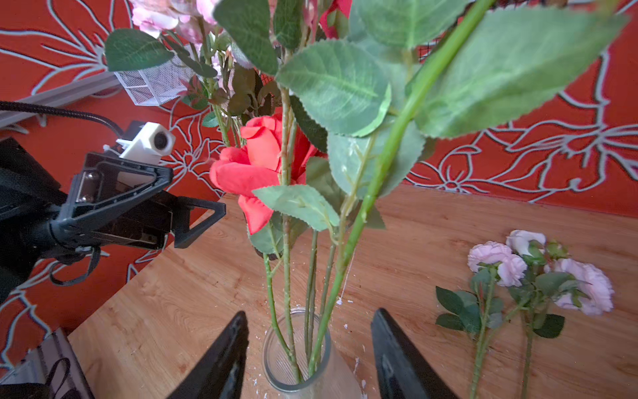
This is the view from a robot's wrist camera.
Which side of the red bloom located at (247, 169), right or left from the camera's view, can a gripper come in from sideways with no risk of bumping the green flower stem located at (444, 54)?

left

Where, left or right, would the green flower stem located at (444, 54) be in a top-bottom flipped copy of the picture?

right

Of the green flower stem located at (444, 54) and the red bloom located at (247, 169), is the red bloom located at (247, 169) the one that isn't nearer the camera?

yes

